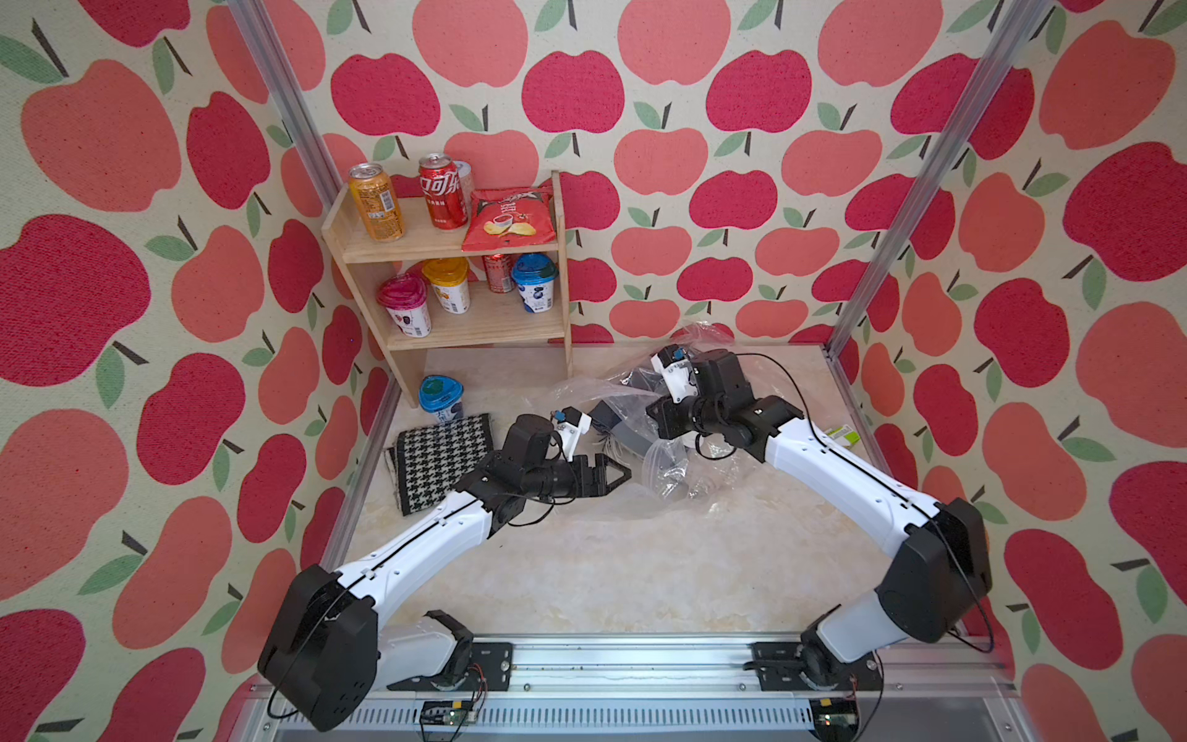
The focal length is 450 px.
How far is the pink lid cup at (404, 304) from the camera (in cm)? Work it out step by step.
Physical size ≈ 8.4 cm
Edges: (382, 306), (427, 303)
Size in pixels = √((427 − 382)² + (306 − 303)²) = 45 px
Distance = focal length × physical size / size in pixels = 450 × 8.4 / 45 = 84.0 cm
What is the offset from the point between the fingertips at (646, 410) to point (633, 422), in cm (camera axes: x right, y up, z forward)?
-1.9, -2.6, 5.5
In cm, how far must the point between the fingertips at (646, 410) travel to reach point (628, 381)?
11.6
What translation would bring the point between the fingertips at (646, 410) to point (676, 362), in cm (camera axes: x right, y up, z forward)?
3.5, 8.3, -10.3
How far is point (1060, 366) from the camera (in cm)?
65.4
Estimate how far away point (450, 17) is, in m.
0.73
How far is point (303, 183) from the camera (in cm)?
88.5
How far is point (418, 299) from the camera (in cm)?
88.5
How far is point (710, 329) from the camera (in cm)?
120.7
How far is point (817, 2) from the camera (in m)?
0.73
